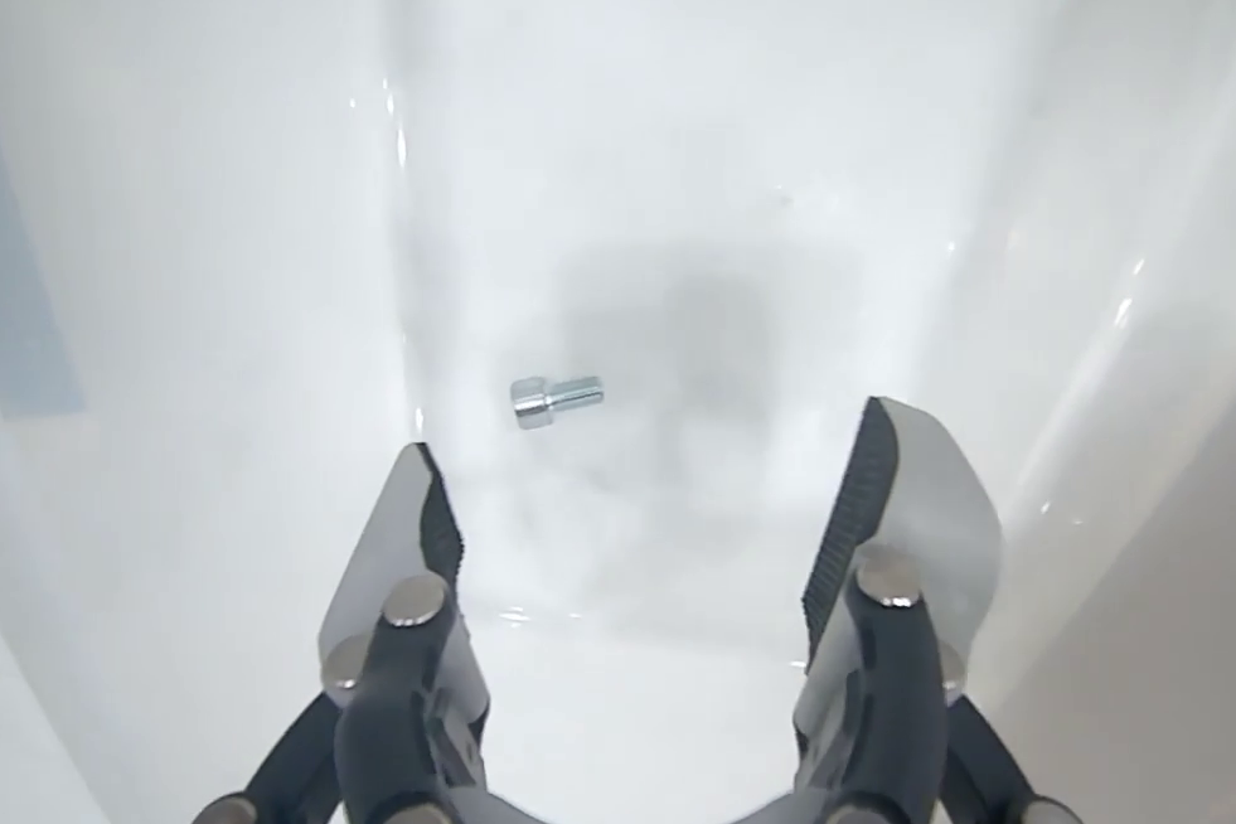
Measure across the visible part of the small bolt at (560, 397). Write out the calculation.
True span ≈ 2.5 cm
Opposite edges: (511, 408), (602, 388)
Span in pixels = √((602 - 511)² + (408 - 388)²) = 93 px
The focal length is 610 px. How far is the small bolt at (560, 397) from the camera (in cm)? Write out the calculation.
Distance from the camera = focal length · true span / span in pixels = 610 · 2.5 / 93 = 16.4 cm
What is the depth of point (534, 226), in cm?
13.8
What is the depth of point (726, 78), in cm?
12.2
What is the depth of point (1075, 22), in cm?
11.3
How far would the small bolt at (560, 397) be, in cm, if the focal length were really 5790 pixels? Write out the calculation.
Distance from the camera = focal length · true span / span in pixels = 5790 · 2.5 / 93 = 155.6 cm
